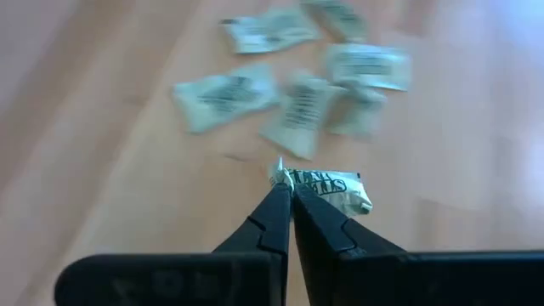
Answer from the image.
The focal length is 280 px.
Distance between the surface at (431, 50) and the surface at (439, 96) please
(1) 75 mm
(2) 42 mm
(2) 42 mm
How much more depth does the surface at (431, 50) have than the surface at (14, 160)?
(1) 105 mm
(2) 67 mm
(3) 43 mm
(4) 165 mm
(2) 67 mm
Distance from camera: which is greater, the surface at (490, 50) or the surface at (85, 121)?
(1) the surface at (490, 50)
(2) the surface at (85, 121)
(1) the surface at (490, 50)
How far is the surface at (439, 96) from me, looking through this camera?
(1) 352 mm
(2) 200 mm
(2) 200 mm
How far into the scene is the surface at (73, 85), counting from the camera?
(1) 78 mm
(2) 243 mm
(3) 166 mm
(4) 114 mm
(3) 166 mm
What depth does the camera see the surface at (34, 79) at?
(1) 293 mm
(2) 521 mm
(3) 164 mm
(3) 164 mm
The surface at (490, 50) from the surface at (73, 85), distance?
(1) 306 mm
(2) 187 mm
(1) 306 mm
